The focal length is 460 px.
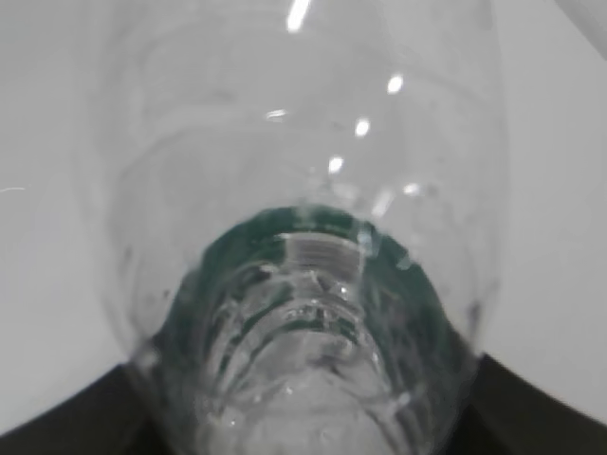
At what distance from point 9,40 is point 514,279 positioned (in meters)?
0.333

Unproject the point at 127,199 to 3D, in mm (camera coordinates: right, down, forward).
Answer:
(-89, -6, 233)

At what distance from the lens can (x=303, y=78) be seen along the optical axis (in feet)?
1.004

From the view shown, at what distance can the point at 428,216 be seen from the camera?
305 mm

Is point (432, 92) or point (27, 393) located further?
point (432, 92)

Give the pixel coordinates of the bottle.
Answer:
[303,238]

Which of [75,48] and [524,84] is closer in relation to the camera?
[75,48]

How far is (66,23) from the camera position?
25.5cm

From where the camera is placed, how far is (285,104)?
0.290 meters

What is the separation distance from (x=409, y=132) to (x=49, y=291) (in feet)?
0.774

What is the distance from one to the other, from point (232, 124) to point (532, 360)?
0.791 ft

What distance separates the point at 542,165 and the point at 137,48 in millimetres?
305

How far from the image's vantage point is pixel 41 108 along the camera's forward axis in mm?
235

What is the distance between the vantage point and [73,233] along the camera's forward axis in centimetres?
22.2

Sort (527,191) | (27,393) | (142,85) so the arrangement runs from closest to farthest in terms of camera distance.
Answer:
(27,393) < (142,85) < (527,191)

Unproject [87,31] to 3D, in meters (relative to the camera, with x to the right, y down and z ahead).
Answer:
(-0.120, -0.098, 0.258)

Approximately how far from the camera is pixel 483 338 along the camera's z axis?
0.294 meters

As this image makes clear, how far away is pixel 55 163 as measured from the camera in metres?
0.229
